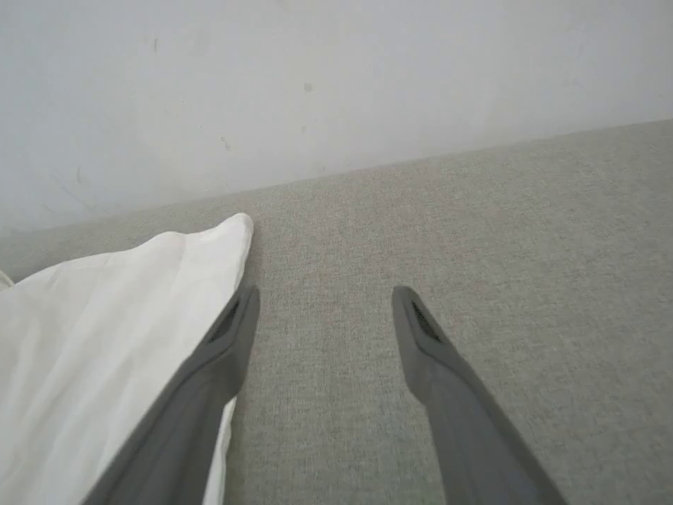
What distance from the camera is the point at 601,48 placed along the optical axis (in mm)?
386

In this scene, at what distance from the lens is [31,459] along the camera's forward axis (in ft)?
0.55

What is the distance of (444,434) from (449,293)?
0.14m

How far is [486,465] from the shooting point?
0.194ft

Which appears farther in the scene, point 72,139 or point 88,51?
point 72,139

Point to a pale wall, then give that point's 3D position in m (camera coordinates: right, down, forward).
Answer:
[299,70], at (-0.043, -0.208, 0.392)

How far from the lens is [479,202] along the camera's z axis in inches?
10.48

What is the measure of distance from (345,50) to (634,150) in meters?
0.29

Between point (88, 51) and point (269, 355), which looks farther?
point (88, 51)

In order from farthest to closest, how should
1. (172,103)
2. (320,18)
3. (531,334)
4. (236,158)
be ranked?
(236,158) > (172,103) > (320,18) > (531,334)

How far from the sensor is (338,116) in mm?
436

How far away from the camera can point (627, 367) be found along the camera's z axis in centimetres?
16.0

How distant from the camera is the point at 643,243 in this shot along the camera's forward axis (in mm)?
211

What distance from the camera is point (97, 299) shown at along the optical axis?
0.25 m

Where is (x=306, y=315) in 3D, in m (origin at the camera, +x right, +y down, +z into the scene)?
(-0.018, 0.039, 0.208)

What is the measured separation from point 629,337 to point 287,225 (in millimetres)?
227

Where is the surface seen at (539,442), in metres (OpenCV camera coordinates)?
(0.085, 0.079, 0.144)

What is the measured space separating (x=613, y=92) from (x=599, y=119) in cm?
3.7
